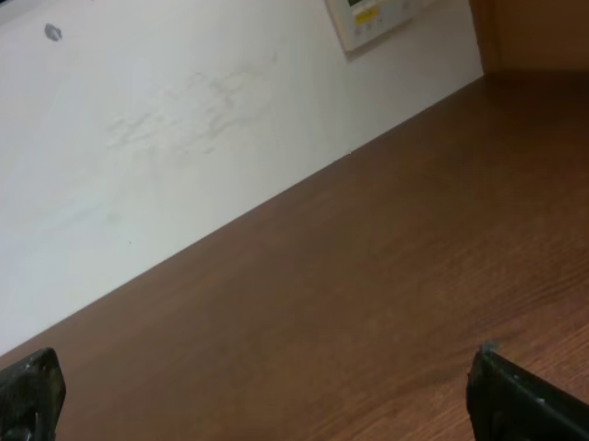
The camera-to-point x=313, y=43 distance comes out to 0.60 m.
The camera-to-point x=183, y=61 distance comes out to 0.55 m.
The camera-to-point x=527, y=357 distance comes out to 0.27 m.
